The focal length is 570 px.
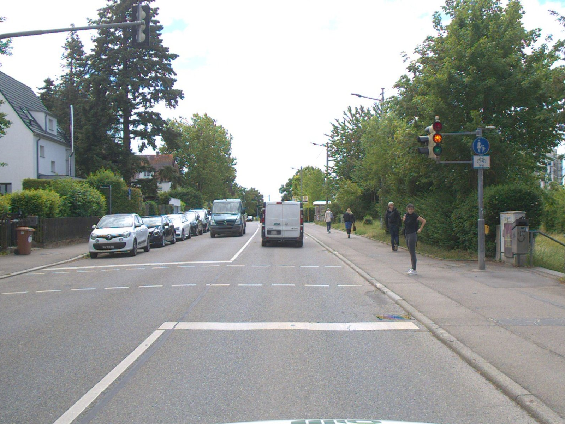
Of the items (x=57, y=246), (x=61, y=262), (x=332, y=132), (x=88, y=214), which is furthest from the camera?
(x=332, y=132)

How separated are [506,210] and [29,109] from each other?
4076cm

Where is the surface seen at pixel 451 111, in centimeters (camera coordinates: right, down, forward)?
(570, -323, 1899)

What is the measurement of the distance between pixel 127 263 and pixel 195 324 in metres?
11.5

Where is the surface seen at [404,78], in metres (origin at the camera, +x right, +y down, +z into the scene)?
(4.83, -5.00, 22.32)

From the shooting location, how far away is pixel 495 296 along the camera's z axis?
984 centimetres

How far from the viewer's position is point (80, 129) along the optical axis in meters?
61.2

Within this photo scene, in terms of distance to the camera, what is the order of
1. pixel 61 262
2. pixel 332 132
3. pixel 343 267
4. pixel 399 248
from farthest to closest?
1. pixel 332 132
2. pixel 399 248
3. pixel 61 262
4. pixel 343 267

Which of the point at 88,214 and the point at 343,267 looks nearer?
the point at 343,267

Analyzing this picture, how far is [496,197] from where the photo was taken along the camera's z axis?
53.3 feet

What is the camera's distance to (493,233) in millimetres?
17049

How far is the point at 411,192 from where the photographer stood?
87.1 ft

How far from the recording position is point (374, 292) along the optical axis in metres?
11.0

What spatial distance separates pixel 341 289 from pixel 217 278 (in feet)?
10.5

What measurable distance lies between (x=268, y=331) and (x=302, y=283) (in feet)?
16.4

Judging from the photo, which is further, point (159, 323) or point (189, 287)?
point (189, 287)

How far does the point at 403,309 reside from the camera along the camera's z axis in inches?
353

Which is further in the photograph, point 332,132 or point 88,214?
point 332,132

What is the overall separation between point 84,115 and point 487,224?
43873 mm

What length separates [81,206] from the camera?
28.9m

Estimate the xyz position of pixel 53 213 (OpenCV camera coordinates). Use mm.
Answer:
(-10021, 87, 25390)

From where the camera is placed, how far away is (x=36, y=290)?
12.6 metres

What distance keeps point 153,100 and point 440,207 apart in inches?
1517
